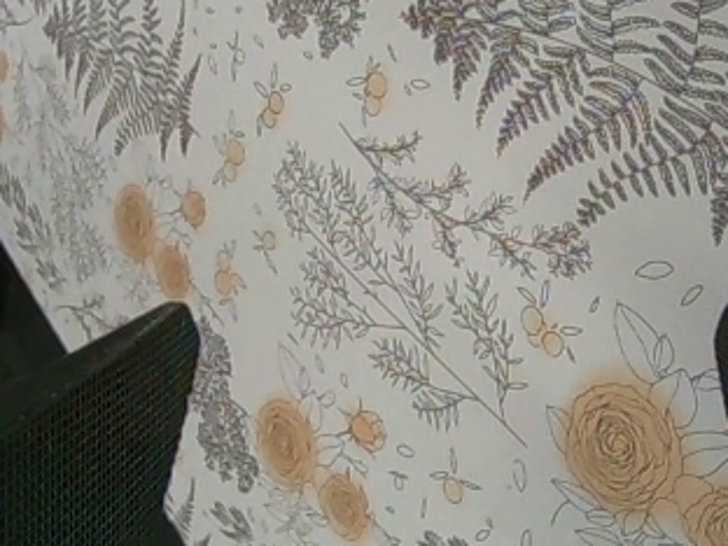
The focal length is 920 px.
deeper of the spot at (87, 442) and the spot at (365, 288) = the spot at (365, 288)
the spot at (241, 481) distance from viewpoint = 43.8 cm
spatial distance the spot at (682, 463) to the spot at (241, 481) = 23.2 cm
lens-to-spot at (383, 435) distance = 36.0 cm
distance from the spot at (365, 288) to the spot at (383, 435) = 5.7 cm
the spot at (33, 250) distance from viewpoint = 57.1 cm
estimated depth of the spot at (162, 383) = 13.7 cm
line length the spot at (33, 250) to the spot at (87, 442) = 48.8 cm
